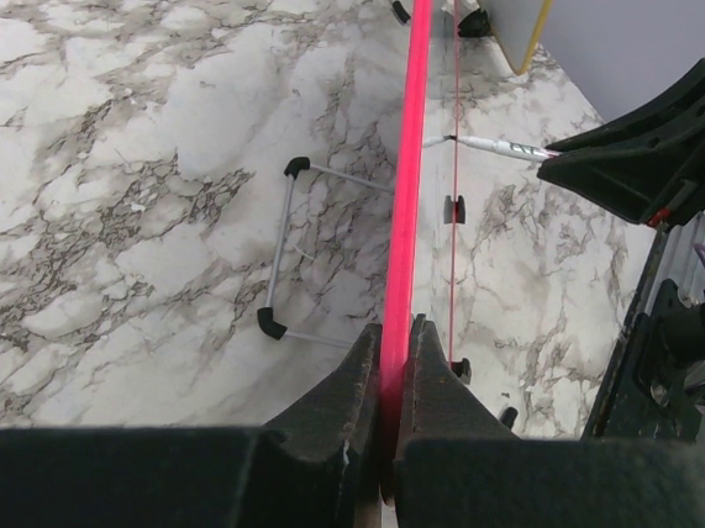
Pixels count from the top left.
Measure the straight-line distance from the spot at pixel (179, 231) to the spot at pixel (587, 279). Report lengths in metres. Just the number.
0.442
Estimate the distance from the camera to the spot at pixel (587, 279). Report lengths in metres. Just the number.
0.591
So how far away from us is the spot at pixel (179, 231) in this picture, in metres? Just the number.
0.383
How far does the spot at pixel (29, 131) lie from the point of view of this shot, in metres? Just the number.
0.365
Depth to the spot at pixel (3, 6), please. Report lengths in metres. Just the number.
0.391
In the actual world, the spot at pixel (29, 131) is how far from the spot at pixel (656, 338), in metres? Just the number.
0.634
